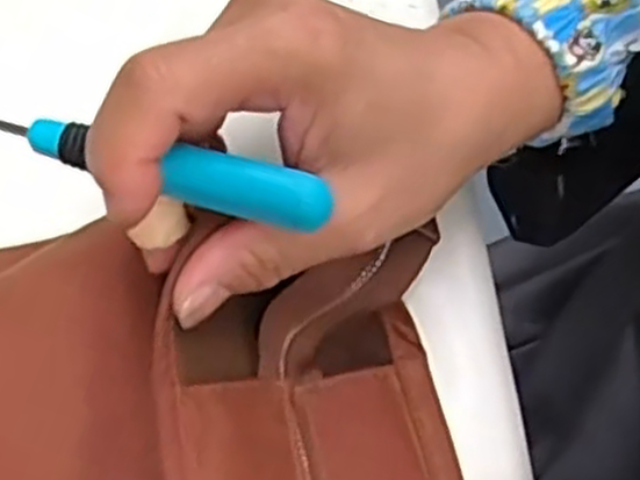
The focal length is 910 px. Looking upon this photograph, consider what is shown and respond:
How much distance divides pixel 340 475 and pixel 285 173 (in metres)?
0.091

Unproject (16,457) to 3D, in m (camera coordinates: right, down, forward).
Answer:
(-0.077, 0.055, 0.243)

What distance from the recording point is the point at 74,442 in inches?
9.72

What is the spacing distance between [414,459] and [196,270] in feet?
0.284

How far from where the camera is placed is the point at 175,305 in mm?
235

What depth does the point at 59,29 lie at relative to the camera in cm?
39.6

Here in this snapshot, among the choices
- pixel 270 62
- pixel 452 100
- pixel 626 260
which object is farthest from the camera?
pixel 626 260

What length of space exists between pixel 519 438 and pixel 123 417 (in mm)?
122

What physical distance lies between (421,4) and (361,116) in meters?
0.121

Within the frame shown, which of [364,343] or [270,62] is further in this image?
[364,343]

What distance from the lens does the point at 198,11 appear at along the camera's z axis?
0.401 m

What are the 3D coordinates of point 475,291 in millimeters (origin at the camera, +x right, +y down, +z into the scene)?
(53, 17, 306)

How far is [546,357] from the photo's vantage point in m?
0.399

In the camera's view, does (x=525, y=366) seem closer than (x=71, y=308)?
No

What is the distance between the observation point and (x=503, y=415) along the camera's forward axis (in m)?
0.292

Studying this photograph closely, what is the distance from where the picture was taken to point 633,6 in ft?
0.841

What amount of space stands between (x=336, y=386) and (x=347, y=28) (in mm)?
108

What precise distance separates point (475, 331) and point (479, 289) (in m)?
0.014

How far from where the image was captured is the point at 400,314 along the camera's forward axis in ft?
0.920

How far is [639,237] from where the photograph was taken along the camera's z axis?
0.387 m

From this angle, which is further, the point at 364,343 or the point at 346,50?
the point at 364,343

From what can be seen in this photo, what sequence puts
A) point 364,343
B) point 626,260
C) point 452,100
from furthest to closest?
1. point 626,260
2. point 364,343
3. point 452,100

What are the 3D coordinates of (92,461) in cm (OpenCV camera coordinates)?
(-5.9, 5.8, 24.7)
